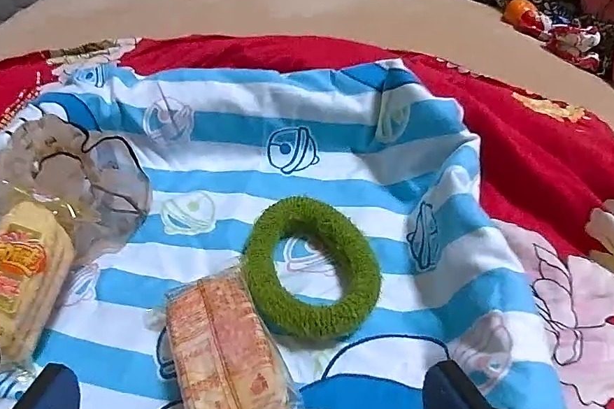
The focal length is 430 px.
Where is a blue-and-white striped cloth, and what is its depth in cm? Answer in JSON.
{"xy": [315, 105], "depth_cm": 26.7}
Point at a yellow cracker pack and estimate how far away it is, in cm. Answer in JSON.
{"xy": [21, 280], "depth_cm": 18.3}
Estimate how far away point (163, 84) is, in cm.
28.5
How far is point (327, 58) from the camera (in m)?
0.323
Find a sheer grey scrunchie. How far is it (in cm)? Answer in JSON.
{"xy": [70, 175], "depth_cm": 22.1}
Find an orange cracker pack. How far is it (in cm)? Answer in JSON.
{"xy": [227, 364], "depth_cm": 16.2}
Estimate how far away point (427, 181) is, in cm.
24.0
